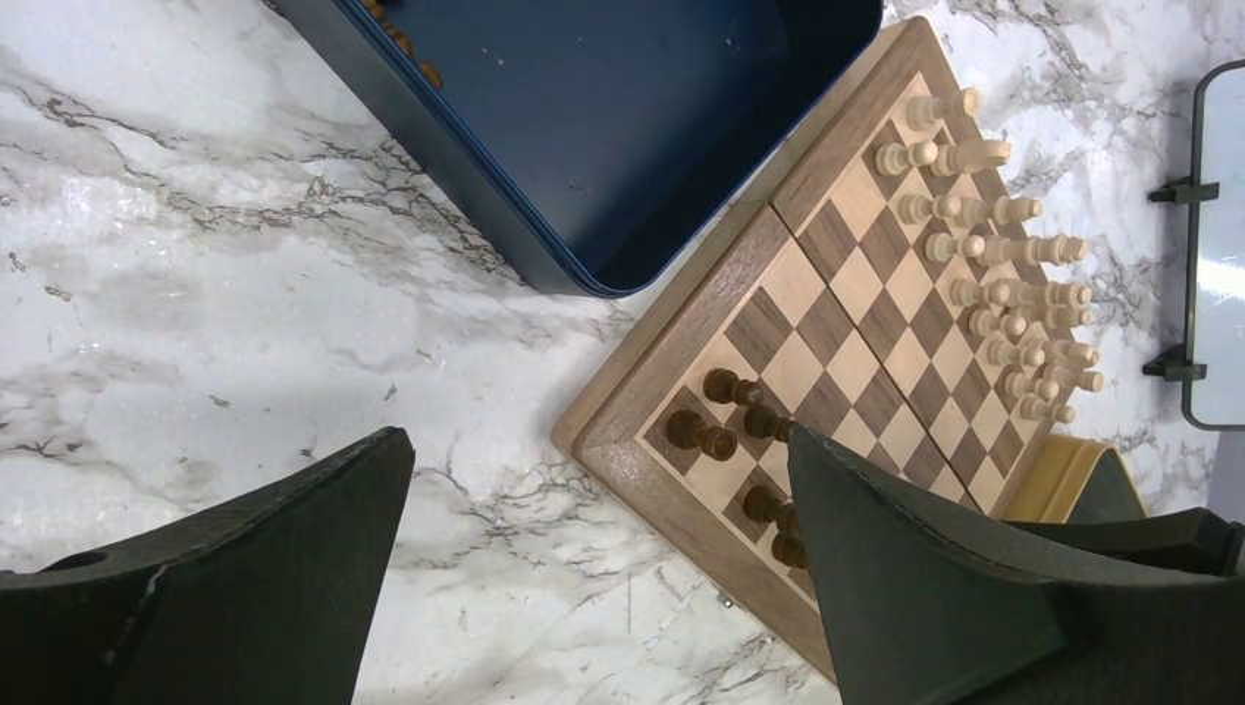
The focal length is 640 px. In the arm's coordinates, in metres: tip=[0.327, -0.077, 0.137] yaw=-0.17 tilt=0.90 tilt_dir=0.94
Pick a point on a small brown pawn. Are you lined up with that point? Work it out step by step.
Small brown pawn: at (767, 425)
Where the gripper would land if it went straight down: (456, 381)
Error right in the picture ≈ 0.133 m
Error up in the picture ≈ -0.024 m
Picture right, in the arm's axes = (cos(yaw), sin(yaw)) = (cos(-0.17), sin(-0.17)) = (0.986, -0.169)
Picture up, in the arm's axes = (-sin(yaw), cos(yaw)) = (0.169, 0.986)
Move = error right · picture right + error up · picture up = 0.133 · (0.986, -0.169) + (-0.024) · (0.169, 0.986) = (0.127, -0.046) m
New position = tip + move = (0.327, -0.077) + (0.127, -0.046) = (0.454, -0.123) m
Distance to move = √(0.127² + (-0.046)²) = 0.135 m
Lined up (within 0.02 m)? 0.135 ≥ 0.02, so no
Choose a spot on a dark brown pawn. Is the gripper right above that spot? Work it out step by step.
Dark brown pawn: at (689, 432)
Where the gripper would land if it went straight down: (456, 381)
Error right in the picture ≈ 0.089 m
Error up in the picture ≈ -0.023 m
Picture right, in the arm's axes = (cos(yaw), sin(yaw)) = (cos(-0.17), sin(-0.17)) = (0.986, -0.169)
Picture up, in the arm's axes = (-sin(yaw), cos(yaw)) = (0.169, 0.986)
Move = error right · picture right + error up · picture up = 0.089 · (0.986, -0.169) + (-0.023) · (0.169, 0.986) = (0.084, -0.038) m
New position = tip + move = (0.327, -0.077) + (0.084, -0.038) = (0.411, -0.115) m
Distance to move = √(0.084² + (-0.038)²) = 0.092 m
Lined up (within 0.02 m)? 0.092 ≥ 0.02, so no
